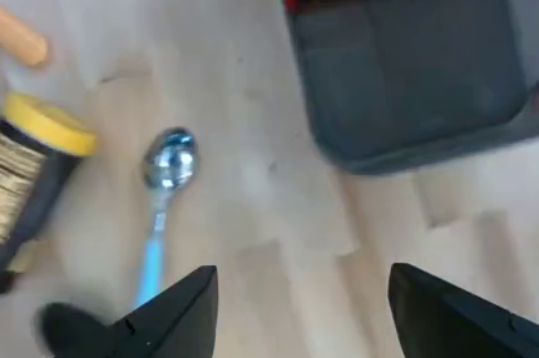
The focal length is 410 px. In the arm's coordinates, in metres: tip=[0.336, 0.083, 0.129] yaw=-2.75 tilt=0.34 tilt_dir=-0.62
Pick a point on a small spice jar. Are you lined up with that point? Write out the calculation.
Small spice jar: at (38, 144)
Going straight down, the gripper lands at: (334, 232)
Offset right in the picture ≈ -0.148 m
Offset up in the picture ≈ 0.048 m
Picture right, in the arm's axes = (cos(yaw), sin(yaw)) = (cos(-2.75), sin(-2.75)) = (-0.924, -0.382)
Picture up, in the arm's axes = (-sin(yaw), cos(yaw)) = (0.382, -0.924)
Move = offset right × picture right + offset up × picture up = -0.148 × (-0.924, -0.382) + 0.048 × (0.382, -0.924) = (0.155, 0.012) m
New position = tip + move = (0.336, 0.083) + (0.155, 0.012) = (0.491, 0.095) m
Distance to move = √(0.155² + 0.012²) = 0.155 m
Lined up (within 0.02 m)? 0.155 ≥ 0.02, so no
